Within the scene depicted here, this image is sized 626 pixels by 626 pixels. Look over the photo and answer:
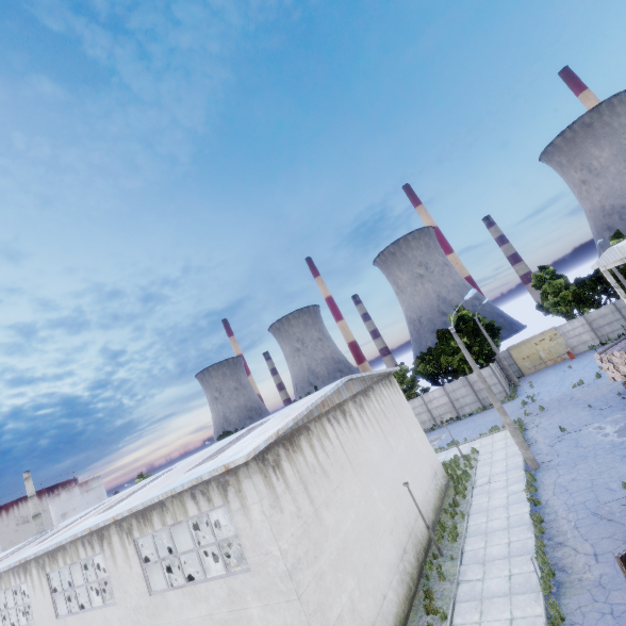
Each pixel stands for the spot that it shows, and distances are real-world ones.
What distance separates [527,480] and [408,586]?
901 centimetres

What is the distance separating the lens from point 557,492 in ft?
53.1

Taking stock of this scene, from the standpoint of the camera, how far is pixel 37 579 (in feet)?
56.6

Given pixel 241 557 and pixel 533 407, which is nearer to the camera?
pixel 241 557

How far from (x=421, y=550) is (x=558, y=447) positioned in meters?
10.9

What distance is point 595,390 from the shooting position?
2644 cm

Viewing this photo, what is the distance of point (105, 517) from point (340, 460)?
1004cm

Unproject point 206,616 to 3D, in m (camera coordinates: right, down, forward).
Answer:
(-3.59, 10.20, 11.54)

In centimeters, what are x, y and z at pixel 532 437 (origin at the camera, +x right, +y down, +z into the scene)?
(1505, 855, 2364)

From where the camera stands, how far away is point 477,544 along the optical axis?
15.3m

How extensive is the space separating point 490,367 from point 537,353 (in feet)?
32.5

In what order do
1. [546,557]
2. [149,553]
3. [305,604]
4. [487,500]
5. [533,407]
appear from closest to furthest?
1. [305,604]
2. [546,557]
3. [487,500]
4. [533,407]
5. [149,553]

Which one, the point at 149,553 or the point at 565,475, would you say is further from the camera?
the point at 149,553

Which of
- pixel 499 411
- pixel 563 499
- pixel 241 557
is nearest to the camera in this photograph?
pixel 563 499

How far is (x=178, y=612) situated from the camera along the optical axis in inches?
480

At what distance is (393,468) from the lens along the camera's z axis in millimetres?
17914

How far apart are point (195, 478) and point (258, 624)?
4646mm

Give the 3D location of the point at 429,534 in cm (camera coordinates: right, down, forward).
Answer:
(586, 1120, 1739)

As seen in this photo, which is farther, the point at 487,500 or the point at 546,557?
the point at 487,500

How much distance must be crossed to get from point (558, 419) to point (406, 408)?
10965 millimetres

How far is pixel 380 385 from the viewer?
22.2m

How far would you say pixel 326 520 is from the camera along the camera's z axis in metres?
12.2

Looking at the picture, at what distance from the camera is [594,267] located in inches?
1113
